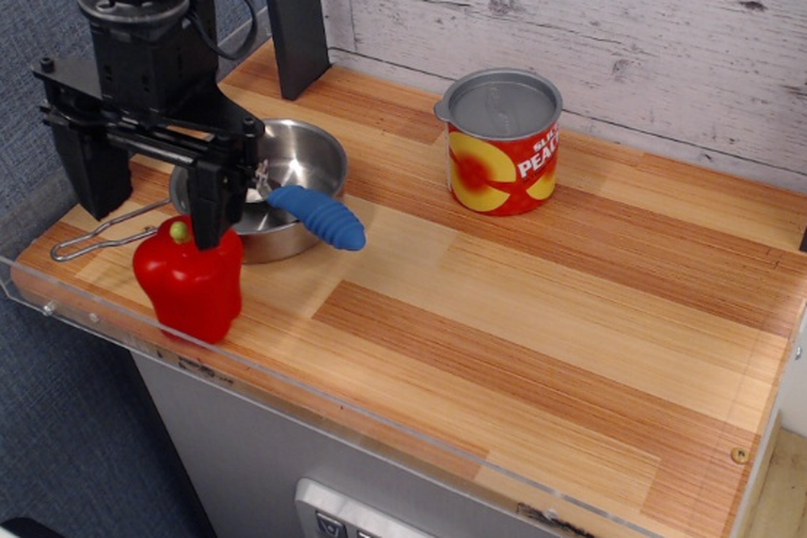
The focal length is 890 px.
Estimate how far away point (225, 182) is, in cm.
36.7
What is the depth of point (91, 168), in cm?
38.4
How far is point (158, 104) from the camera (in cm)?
35.0
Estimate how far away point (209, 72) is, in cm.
37.9
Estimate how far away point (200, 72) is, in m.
0.37
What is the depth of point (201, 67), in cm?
37.2
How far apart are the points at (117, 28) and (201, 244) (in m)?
0.10
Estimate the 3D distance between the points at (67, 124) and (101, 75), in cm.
3.4
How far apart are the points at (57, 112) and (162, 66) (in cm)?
6.3
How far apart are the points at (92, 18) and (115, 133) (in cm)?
6.4
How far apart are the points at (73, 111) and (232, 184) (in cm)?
7.3
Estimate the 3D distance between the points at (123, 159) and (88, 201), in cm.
2.6
